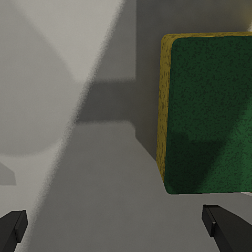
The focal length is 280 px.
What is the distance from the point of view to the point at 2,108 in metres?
0.141

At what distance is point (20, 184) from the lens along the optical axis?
0.159 metres

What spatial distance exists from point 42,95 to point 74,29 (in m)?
0.037

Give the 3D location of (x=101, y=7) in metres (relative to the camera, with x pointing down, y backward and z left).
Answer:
(-0.055, -0.126, 0.011)

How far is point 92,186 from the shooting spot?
0.163 metres

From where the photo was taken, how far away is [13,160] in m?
0.153

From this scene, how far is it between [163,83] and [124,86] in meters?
0.022

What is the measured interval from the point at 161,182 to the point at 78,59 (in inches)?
3.36

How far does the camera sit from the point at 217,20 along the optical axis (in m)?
0.132

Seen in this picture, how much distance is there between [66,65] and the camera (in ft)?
0.443

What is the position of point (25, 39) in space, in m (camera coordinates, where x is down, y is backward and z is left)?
(-0.041, -0.129, 0.048)

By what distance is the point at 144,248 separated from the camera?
0.183 m

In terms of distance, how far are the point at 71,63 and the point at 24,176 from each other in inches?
2.81

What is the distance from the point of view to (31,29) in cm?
12.8

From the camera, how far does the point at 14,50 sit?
0.130 metres

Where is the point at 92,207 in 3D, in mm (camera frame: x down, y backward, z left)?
(50, -168, 21)

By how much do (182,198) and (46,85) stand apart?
0.104 m
